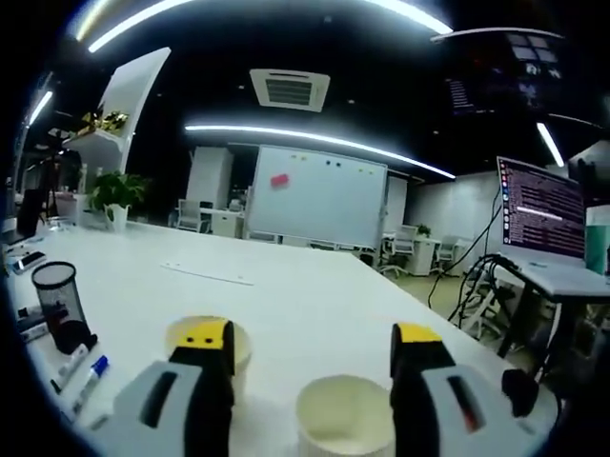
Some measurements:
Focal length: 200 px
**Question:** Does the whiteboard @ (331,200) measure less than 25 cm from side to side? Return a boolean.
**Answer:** false

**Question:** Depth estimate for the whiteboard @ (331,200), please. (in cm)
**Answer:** 130.4 cm

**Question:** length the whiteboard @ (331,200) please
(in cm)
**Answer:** 89.0 cm

